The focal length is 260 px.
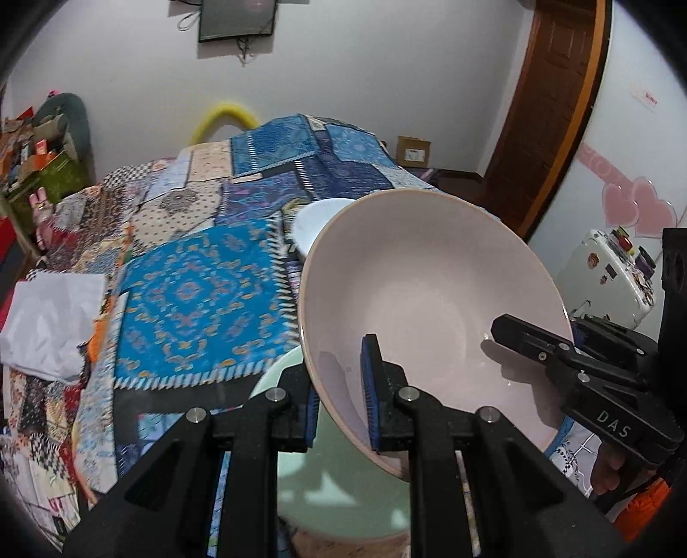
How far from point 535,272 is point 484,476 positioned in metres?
0.144

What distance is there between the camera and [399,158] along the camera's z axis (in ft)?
4.877

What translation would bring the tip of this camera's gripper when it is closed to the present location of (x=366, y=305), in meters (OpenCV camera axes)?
(0.012, -0.020, 0.013)

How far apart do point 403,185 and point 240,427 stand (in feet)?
2.132

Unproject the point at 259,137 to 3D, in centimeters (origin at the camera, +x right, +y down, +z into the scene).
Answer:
(-26.6, -43.8, 71.0)

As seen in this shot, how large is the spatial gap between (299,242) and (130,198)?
81.6cm

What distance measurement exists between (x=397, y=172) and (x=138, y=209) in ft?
2.362

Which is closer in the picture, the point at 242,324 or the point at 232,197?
the point at 242,324

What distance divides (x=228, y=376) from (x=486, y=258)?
0.250 metres

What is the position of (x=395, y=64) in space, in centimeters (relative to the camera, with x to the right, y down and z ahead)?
(32.2, -135.4, 124.1)

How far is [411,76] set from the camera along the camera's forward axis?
4.367ft

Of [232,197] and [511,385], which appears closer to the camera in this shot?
[511,385]

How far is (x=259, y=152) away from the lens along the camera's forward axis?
0.694 meters

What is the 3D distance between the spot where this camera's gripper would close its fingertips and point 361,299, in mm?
27

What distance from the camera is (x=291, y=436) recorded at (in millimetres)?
66

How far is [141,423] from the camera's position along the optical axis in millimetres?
176

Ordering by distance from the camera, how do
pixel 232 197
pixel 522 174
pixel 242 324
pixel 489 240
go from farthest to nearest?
1. pixel 522 174
2. pixel 232 197
3. pixel 242 324
4. pixel 489 240

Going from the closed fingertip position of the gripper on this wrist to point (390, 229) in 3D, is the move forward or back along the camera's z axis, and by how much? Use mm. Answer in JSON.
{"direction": "forward", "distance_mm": 20}

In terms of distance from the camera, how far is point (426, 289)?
0.163 m

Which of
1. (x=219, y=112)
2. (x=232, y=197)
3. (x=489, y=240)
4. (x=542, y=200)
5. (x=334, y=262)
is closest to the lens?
(x=334, y=262)

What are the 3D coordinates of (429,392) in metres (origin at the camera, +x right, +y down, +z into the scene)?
(0.047, 0.064, 0.133)

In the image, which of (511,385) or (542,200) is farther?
(542,200)

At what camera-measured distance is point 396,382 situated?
0.280 feet

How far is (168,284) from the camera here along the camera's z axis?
298 mm

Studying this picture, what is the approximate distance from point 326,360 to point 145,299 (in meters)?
0.307

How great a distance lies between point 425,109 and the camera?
1559mm

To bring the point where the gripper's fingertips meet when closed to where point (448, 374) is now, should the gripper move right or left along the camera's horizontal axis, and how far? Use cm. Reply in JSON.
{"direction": "right", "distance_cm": 6.2}
